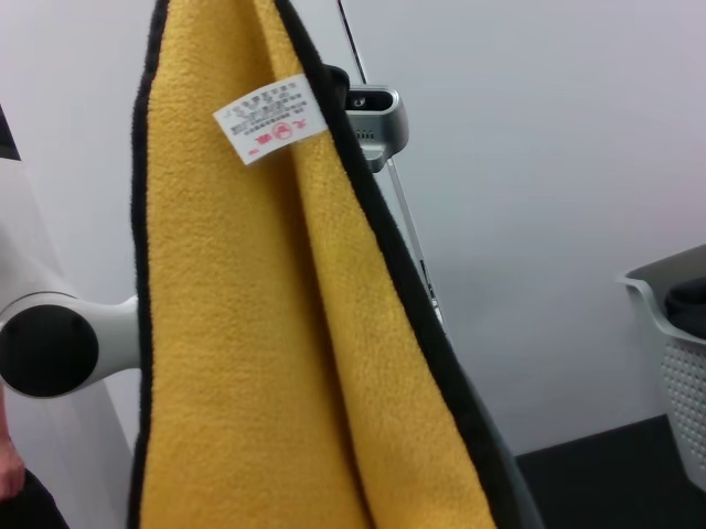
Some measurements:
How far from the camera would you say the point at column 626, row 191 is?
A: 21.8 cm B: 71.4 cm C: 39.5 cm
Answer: B
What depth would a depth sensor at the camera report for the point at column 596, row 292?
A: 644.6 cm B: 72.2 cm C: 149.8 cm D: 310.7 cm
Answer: B
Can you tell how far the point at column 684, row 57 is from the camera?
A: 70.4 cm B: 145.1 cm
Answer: A
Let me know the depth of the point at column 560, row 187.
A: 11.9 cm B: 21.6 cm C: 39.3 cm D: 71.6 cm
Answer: D
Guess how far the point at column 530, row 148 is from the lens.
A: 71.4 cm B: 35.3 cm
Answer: A
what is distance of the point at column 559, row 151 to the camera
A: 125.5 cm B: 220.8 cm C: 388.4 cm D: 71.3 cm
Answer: D
